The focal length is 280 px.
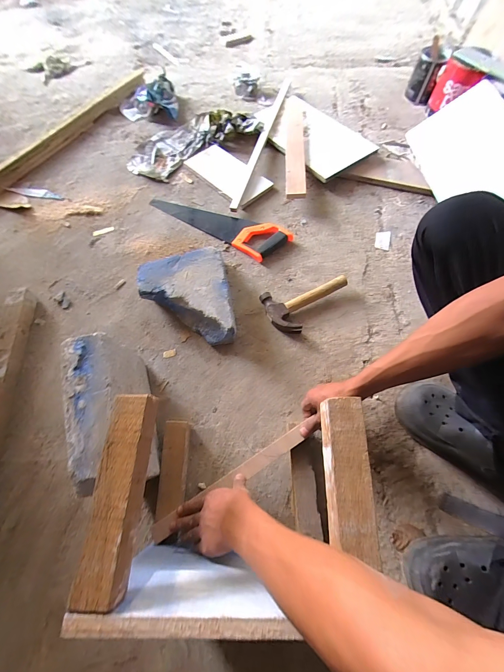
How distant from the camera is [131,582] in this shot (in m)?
0.316

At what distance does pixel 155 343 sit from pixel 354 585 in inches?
22.68

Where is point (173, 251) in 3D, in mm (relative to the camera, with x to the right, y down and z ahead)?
(-216, -234, 770)

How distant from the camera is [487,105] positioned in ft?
2.816

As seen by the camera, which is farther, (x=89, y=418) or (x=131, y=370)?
(x=131, y=370)

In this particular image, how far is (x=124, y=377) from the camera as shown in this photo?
1.549 ft

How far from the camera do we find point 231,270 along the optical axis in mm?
746

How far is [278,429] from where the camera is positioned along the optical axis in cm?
57.9

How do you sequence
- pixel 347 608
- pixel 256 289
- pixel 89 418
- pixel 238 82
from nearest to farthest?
pixel 347 608 → pixel 89 418 → pixel 256 289 → pixel 238 82

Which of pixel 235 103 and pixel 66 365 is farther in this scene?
pixel 235 103

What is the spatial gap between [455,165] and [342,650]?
1.208 m

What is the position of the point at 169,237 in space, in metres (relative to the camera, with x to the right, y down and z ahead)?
(-0.234, -0.280, 0.791)

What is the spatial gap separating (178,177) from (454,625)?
1036 mm

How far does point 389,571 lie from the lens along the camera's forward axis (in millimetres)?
487

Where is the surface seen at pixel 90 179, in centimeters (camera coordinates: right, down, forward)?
(-50.3, -48.8, 86.6)

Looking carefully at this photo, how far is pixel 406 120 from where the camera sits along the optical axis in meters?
1.040

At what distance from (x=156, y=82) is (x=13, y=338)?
0.993 meters

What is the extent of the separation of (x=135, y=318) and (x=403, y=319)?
660mm

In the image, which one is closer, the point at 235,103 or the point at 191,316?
the point at 191,316

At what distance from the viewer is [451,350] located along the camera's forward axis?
13.75 inches

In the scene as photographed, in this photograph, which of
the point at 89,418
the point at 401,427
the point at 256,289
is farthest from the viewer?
the point at 256,289

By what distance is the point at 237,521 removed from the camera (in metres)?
0.330

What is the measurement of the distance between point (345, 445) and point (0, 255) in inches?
37.65
